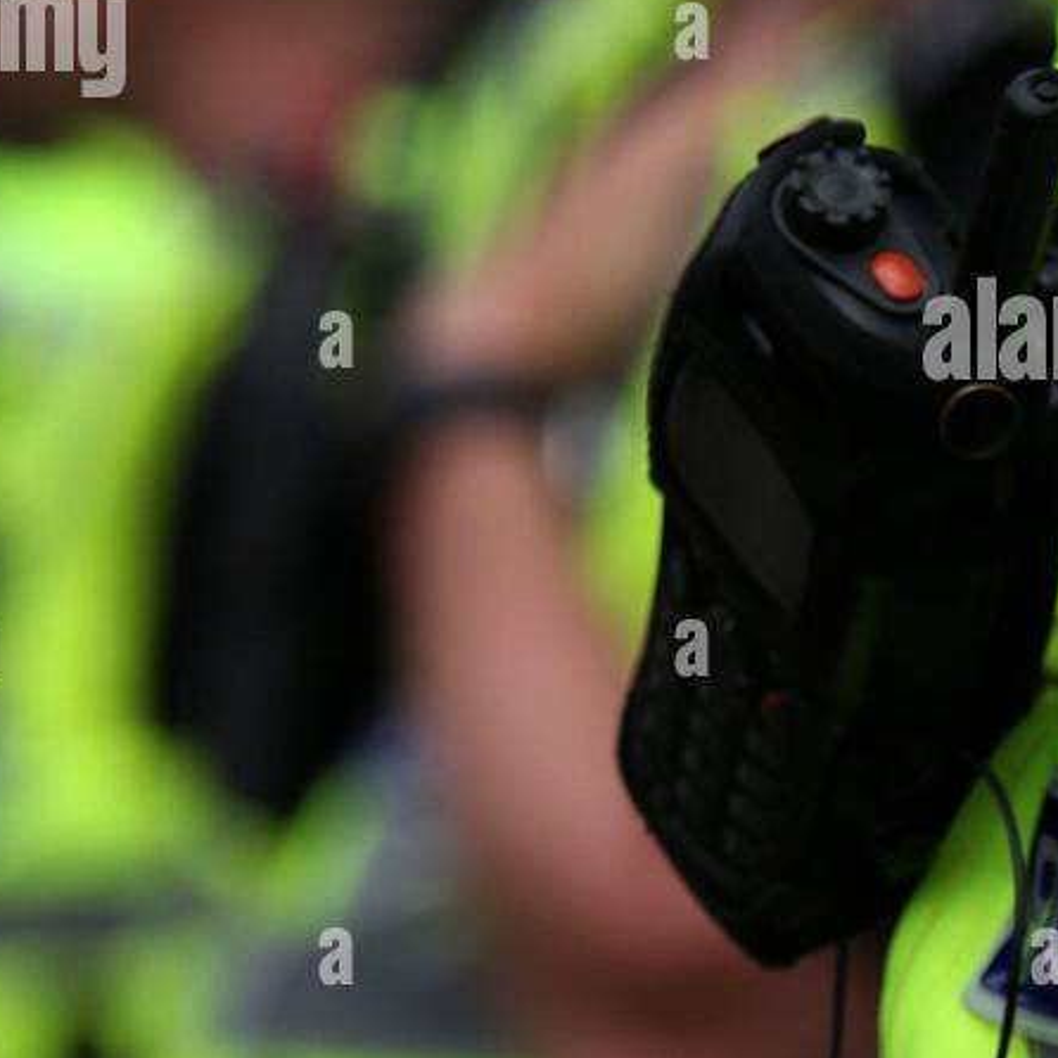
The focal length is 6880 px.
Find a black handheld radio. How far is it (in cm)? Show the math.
Position in the image: (857, 520)
Opposite edges: (765, 959), (1030, 69)
Apparent size = √((1030 − 765)² + (959 − 69)²) = 929 px
Actual size ≈ 19.3 cm
Distance from the camera = focal length × actual size ÷ apparent size = 6880 × 19.3 ÷ 929 = 142.9 cm
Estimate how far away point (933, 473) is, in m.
1.404
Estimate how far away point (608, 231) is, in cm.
239.0
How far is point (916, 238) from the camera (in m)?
1.419
